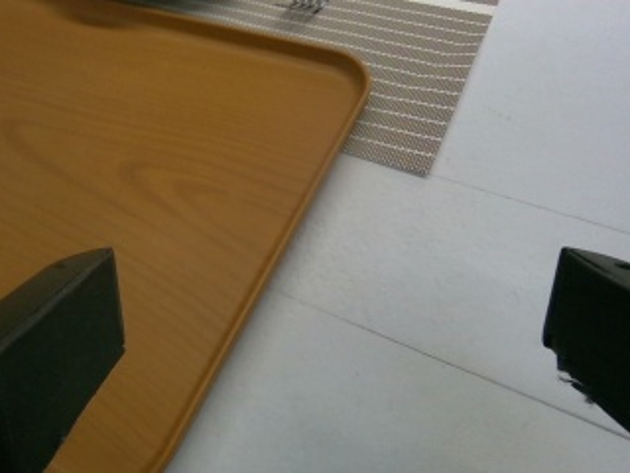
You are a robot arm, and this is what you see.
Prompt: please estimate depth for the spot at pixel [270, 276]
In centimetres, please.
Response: 19.4 cm

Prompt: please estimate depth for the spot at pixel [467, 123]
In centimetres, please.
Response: 24.6 cm

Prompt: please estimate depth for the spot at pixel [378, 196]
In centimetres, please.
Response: 22.3 cm

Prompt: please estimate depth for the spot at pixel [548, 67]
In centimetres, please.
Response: 26.5 cm

